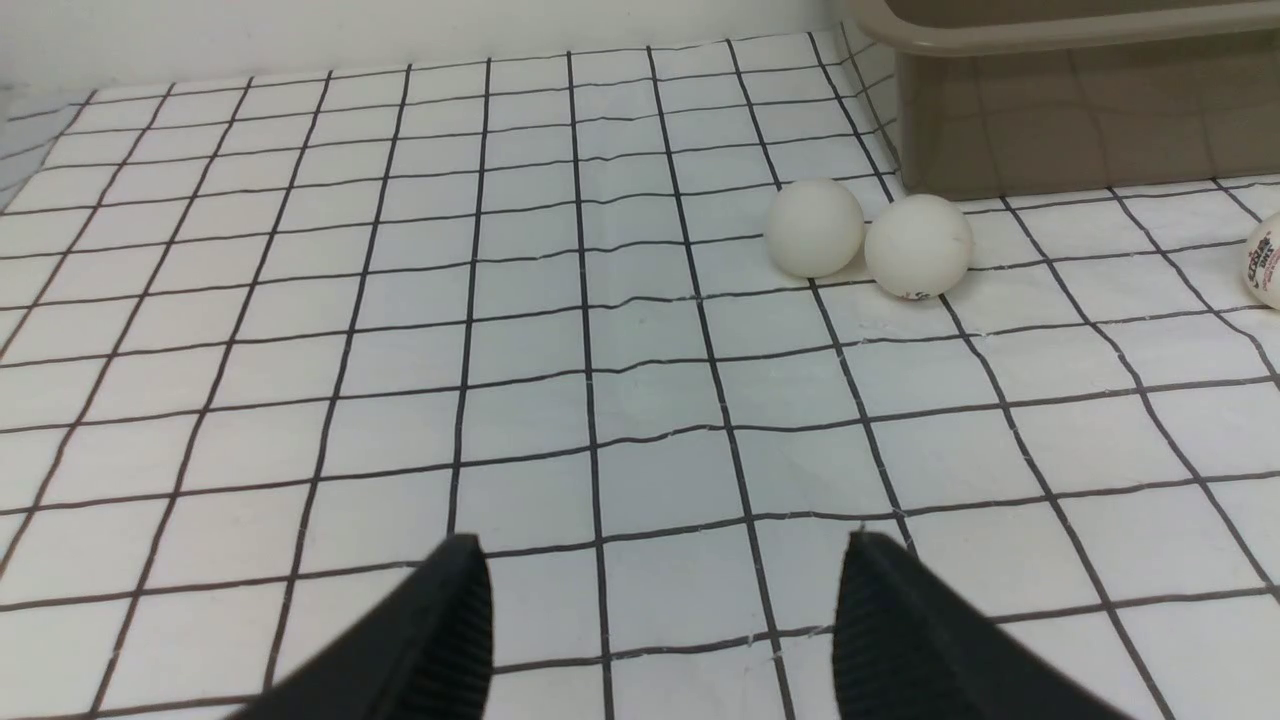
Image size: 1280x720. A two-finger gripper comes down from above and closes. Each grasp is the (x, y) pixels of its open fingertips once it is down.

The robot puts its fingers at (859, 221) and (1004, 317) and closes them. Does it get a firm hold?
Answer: No

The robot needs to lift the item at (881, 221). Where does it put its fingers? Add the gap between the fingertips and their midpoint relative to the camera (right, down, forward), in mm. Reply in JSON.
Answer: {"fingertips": [[760, 235], [972, 291]], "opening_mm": 90, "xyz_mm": [89, -45, 371]}

